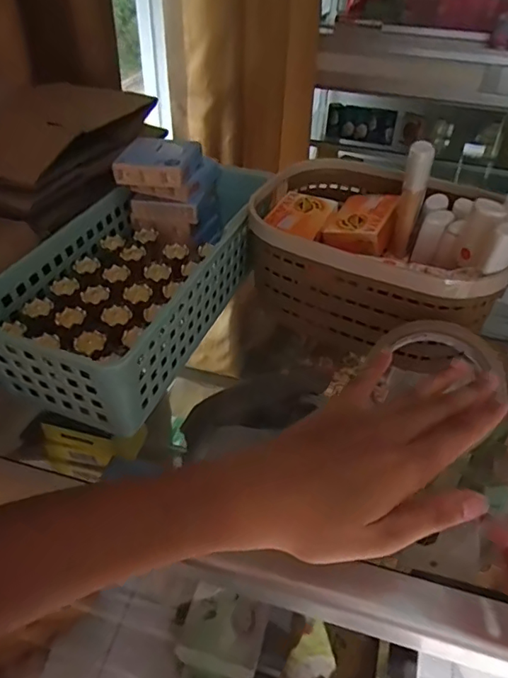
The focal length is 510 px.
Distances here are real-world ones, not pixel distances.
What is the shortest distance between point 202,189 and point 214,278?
10.4cm

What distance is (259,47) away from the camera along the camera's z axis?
1.06 meters

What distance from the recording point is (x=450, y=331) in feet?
1.16

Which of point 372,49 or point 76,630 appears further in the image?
point 372,49

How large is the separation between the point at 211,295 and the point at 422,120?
1.50 meters

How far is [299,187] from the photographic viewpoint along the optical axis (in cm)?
50.2

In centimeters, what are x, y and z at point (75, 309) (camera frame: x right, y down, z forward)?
(-13.5, -2.2, 38.5)

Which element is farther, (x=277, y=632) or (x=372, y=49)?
(x=372, y=49)

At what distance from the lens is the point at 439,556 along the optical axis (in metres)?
0.51

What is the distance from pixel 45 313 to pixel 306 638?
3.474 ft

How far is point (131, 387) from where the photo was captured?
34.0 centimetres

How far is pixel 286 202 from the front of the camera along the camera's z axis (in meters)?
0.48

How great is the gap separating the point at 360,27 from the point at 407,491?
167.7 cm

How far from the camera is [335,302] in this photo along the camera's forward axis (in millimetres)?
416

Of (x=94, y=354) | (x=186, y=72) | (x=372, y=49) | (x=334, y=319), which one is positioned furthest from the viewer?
(x=372, y=49)

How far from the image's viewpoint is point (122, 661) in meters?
1.17

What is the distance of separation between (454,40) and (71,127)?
1418 mm

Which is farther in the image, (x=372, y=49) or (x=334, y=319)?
(x=372, y=49)

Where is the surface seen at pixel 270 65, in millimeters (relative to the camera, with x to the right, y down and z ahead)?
(37, -617, 1161)

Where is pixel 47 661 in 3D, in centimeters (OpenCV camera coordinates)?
(-47.0, 73.1, 115.4)

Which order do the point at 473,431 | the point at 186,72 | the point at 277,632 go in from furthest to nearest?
1. the point at 277,632
2. the point at 186,72
3. the point at 473,431

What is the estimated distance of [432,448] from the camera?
26.4cm

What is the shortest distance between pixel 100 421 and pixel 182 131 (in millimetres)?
900
